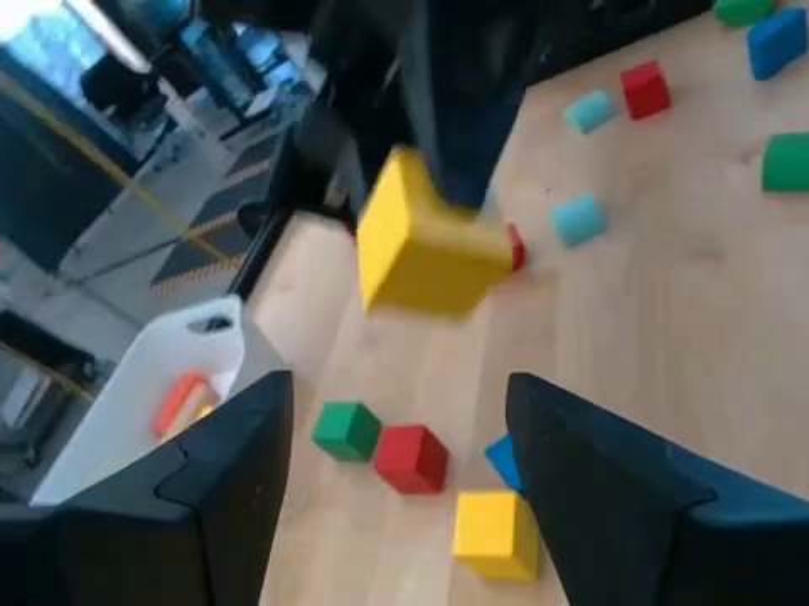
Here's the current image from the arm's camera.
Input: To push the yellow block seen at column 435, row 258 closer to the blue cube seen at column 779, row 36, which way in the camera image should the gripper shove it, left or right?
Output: right
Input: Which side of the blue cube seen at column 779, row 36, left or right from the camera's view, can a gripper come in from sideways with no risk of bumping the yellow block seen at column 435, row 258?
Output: right
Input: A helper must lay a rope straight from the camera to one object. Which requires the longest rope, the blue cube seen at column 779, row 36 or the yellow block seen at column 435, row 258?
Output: the blue cube
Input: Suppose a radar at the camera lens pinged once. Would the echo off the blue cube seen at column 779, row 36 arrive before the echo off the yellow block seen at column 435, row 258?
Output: no
